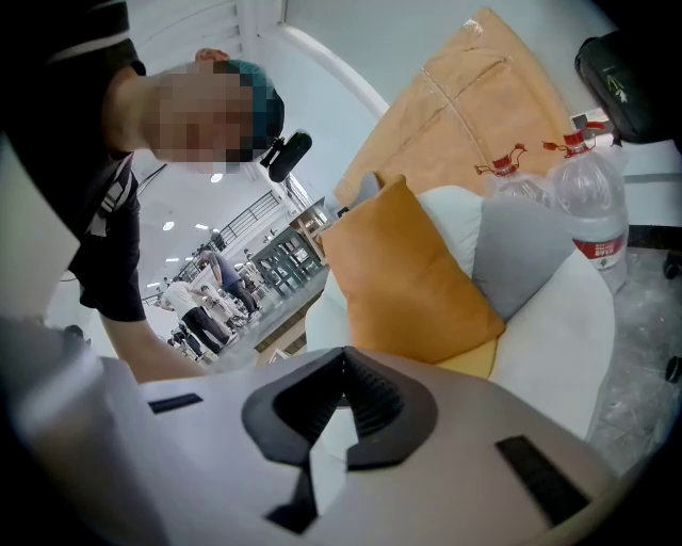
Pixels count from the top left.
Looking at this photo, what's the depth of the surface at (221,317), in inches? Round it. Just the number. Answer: 100
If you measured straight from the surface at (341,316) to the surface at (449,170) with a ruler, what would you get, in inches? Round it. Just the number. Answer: 35
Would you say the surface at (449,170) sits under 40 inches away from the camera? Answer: Yes.
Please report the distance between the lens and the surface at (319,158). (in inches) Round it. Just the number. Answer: 67
